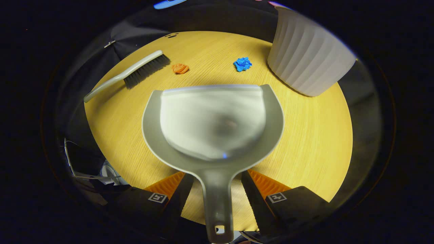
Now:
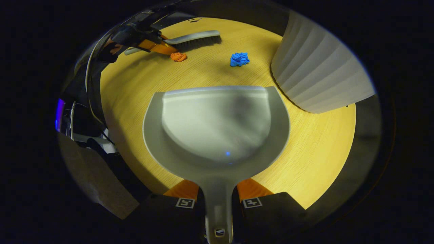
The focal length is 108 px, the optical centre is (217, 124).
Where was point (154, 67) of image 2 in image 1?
[152, 83]
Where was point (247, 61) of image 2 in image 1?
[250, 65]
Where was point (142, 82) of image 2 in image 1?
[143, 101]
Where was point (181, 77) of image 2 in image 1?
hidden
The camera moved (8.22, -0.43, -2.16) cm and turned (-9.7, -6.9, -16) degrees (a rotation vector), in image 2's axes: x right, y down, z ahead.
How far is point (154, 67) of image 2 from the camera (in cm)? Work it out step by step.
Same point in image 1: (152, 83)
Lens distortion: too large to triangulate
Estimated depth ≈ 21.9 cm
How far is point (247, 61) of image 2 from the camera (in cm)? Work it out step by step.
Same point in image 1: (250, 65)
Lens distortion: too large to triangulate
Estimated depth ≈ 19.8 cm
